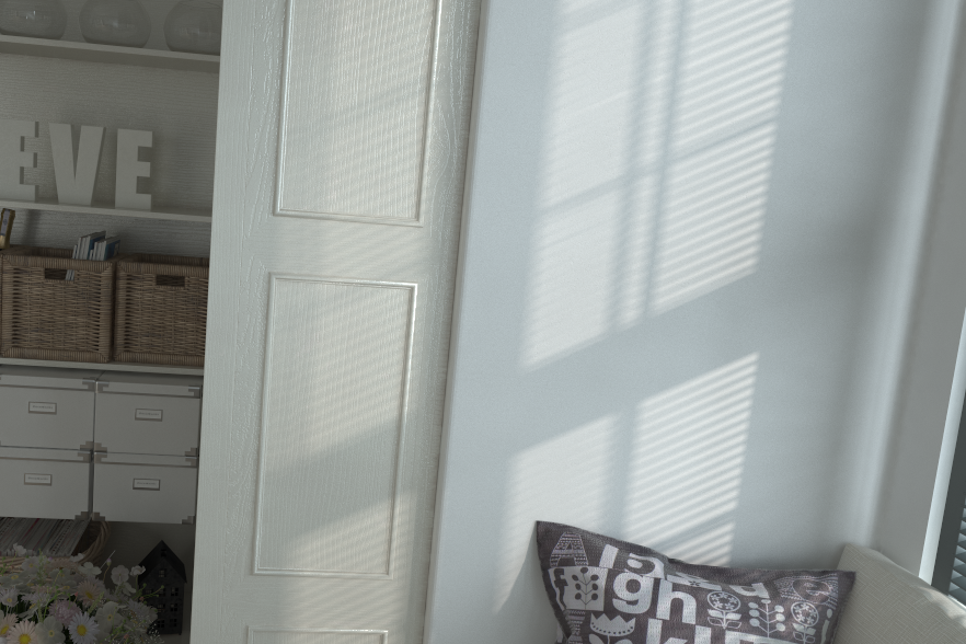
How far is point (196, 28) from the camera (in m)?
2.510
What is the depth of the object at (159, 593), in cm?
278.6
